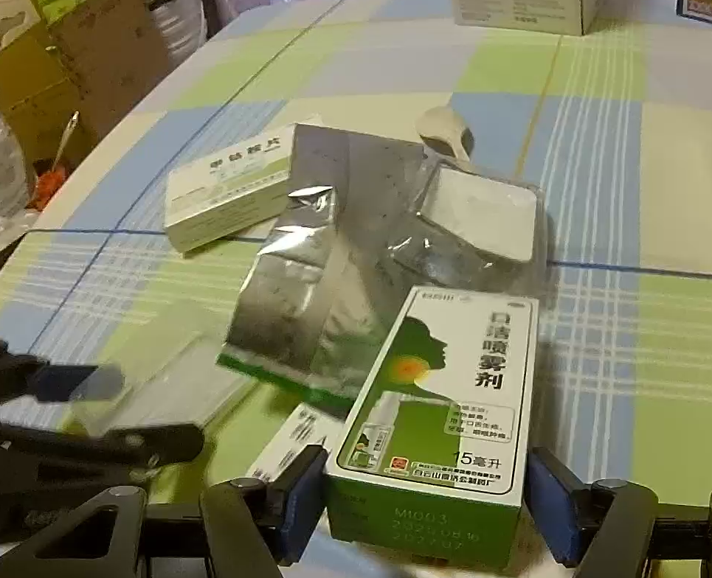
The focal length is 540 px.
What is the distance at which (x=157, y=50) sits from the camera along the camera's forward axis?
128.7cm

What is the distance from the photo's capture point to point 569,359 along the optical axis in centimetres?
23.0

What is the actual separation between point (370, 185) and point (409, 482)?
0.172 meters

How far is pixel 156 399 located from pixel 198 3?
1.481 m

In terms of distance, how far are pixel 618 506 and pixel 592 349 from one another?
16.0cm

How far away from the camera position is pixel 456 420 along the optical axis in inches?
5.53

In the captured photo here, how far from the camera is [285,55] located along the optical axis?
21.27 inches

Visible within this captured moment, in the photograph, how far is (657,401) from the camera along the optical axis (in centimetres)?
20.4

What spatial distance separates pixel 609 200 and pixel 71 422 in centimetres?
33.2

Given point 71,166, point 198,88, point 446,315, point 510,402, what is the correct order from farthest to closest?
point 71,166, point 198,88, point 446,315, point 510,402

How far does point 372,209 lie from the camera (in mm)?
258

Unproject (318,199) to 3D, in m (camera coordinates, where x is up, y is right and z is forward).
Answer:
(0.042, -0.018, 0.256)

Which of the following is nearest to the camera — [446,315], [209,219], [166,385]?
[446,315]

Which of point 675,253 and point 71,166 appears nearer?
point 675,253

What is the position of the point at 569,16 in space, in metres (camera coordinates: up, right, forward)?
(0.253, 0.185, 0.432)

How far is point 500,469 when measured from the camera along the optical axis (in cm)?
12.6

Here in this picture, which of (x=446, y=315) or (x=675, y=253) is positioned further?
(x=675, y=253)

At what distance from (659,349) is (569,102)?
0.730 ft

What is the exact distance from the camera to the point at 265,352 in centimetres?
23.0

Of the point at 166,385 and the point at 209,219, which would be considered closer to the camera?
the point at 166,385

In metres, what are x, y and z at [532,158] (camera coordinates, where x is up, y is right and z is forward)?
(0.084, 0.110, 0.331)

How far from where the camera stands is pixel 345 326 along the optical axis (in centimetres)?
23.8

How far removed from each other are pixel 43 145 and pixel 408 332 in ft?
4.000
